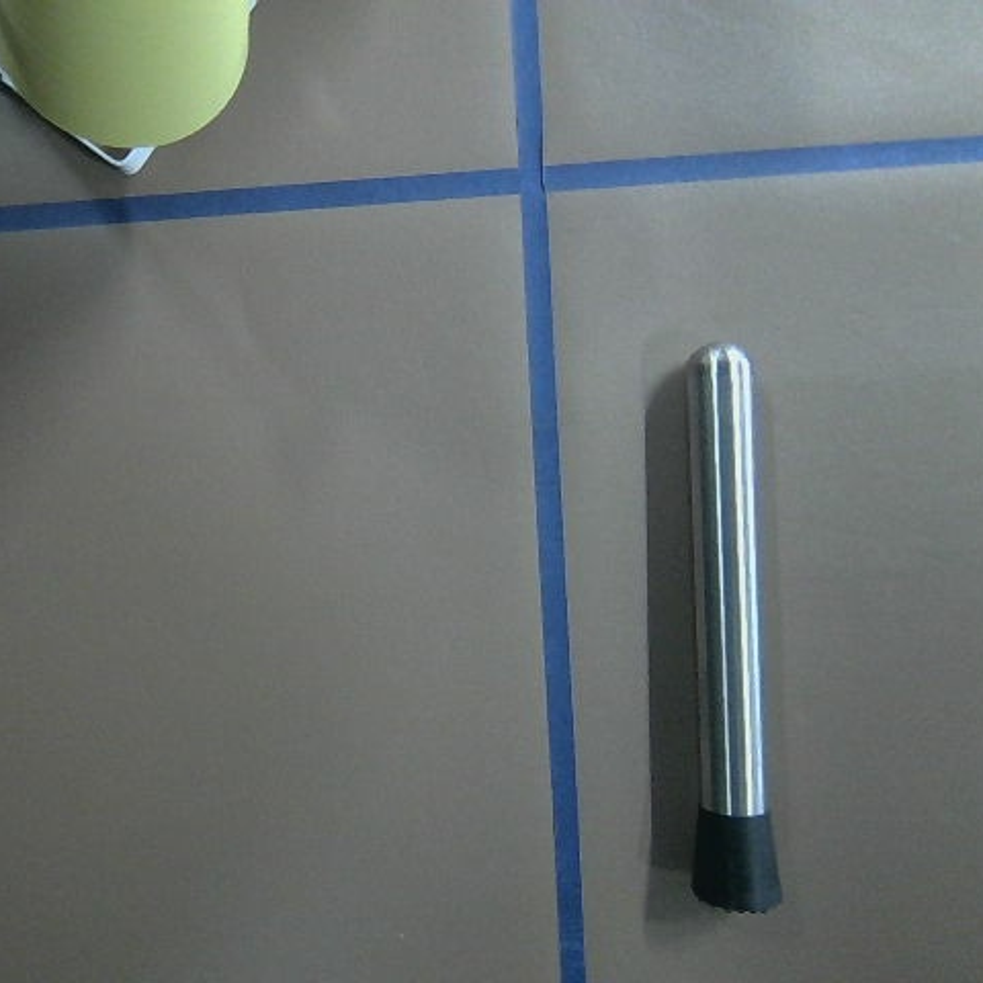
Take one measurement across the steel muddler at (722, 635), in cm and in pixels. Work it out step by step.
Physical size ≈ 20.8 cm
Edge pixels: (707, 347), (738, 911)
Size in pixels = √((738 - 707)² + (911 - 347)²) = 565 px
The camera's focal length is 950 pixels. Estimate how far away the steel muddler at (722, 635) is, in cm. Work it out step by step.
Distance from the camera = focal length · physical size / size in pixels = 950 · 20.8 / 565 = 35.0 cm
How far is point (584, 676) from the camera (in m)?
0.371
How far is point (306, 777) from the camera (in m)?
0.377
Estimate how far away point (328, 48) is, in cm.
36.1
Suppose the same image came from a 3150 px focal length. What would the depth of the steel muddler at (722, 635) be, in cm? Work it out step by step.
Distance from the camera = focal length · physical size / size in pixels = 3150 · 20.8 / 565 = 116.0 cm
